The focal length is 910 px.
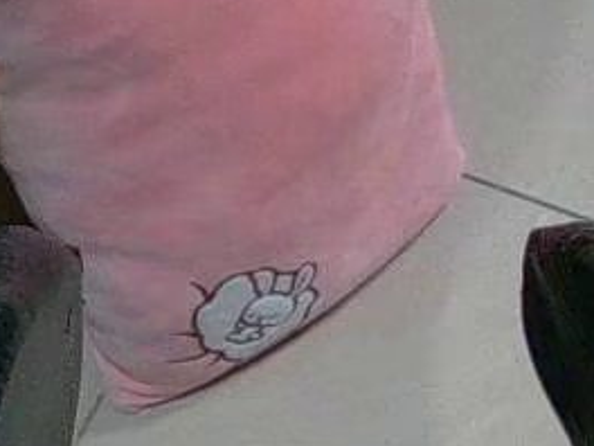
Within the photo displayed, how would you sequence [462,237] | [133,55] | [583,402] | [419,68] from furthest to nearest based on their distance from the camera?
[462,237] > [419,68] > [133,55] > [583,402]

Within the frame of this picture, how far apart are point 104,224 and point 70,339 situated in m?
0.322

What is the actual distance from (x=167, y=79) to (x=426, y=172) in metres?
0.205

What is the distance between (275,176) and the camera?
418 millimetres

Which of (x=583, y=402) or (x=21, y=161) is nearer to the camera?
(x=583, y=402)

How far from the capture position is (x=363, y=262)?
515 millimetres

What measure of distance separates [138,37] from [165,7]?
15 millimetres

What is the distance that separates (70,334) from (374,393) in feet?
1.475

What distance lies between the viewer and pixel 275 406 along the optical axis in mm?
525

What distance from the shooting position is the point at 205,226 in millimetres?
423

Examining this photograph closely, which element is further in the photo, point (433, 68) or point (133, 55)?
point (433, 68)

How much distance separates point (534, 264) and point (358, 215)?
381 mm

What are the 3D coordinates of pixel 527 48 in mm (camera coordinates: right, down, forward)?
(161, -122, 649)

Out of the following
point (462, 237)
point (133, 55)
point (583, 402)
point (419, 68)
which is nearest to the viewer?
point (583, 402)

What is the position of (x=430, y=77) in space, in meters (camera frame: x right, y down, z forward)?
(0.070, -0.076, 0.484)

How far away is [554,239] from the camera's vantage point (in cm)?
9.8

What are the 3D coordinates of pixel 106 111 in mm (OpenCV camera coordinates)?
(-76, -44, 361)

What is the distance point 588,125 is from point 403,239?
172 mm

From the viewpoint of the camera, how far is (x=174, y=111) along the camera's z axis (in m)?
0.370

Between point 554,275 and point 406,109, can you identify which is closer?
point 554,275

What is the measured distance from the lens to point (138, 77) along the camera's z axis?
35.4 centimetres

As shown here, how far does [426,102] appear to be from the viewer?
486mm

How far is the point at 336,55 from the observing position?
0.392 metres
